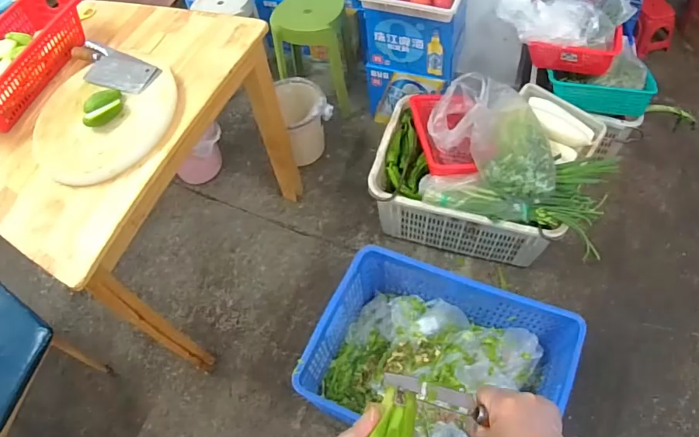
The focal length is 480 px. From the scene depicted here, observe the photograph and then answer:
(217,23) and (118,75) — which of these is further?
(217,23)

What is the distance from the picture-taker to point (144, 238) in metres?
1.416

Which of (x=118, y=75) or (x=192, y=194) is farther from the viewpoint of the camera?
(x=192, y=194)

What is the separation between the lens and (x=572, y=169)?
1211mm

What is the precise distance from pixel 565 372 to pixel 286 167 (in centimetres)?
95.7

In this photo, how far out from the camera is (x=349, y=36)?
160.3 cm

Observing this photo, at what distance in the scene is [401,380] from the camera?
1.398ft

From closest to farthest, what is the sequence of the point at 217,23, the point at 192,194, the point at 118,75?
1. the point at 118,75
2. the point at 217,23
3. the point at 192,194

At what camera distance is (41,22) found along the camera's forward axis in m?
0.986

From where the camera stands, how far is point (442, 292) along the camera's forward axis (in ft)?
3.857

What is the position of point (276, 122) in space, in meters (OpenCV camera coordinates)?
(-0.194, -0.251, 1.240)

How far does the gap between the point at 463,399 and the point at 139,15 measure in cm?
111.5

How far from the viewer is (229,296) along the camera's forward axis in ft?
4.550

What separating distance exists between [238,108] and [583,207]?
1.213 m

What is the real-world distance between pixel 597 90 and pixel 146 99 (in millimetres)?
1243

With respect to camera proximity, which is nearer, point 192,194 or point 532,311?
point 532,311

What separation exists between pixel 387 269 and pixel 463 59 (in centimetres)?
85.4

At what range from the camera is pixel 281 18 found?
4.565ft

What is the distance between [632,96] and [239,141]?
132.8 centimetres

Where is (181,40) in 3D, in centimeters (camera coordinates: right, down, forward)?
(-38.9, -39.5, 98.9)

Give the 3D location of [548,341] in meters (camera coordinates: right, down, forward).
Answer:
(0.518, 0.343, 1.165)

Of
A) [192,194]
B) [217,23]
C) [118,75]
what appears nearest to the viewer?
[118,75]

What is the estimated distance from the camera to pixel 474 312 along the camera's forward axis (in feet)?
3.930
